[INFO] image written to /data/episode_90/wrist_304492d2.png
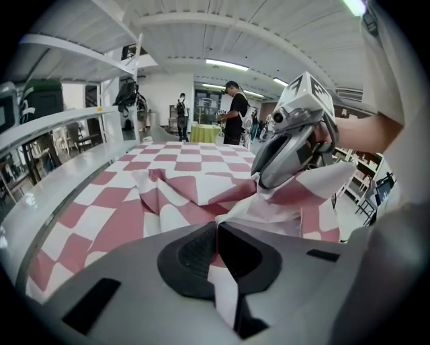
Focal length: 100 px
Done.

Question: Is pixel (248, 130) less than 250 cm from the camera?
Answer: Yes.

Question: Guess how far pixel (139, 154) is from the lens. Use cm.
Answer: 36.1

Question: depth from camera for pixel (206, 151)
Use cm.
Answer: 45.0

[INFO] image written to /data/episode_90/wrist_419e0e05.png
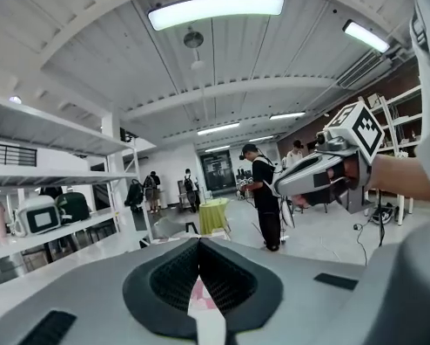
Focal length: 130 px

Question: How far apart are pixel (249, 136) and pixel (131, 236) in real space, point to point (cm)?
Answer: 496.2

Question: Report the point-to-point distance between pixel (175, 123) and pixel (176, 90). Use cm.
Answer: 137.6

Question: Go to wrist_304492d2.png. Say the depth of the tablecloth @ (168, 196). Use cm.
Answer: 20.0

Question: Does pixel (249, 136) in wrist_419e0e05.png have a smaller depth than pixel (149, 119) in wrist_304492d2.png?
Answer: No.

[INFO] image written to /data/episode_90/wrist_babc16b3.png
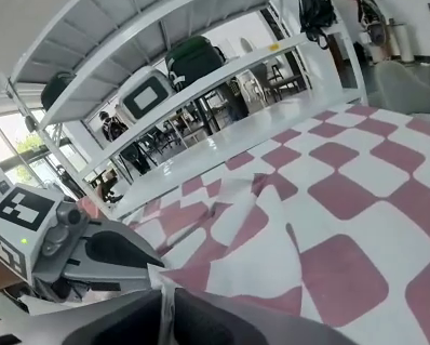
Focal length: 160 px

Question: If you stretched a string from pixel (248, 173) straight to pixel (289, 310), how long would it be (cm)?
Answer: 27.6

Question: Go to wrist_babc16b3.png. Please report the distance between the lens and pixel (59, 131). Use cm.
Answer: 84.4

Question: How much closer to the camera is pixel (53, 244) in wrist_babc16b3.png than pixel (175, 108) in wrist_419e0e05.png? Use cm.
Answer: 266.9

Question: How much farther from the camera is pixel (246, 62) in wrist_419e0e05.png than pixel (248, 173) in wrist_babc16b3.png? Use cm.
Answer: 146.0

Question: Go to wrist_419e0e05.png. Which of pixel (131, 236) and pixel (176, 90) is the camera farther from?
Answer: pixel (176, 90)

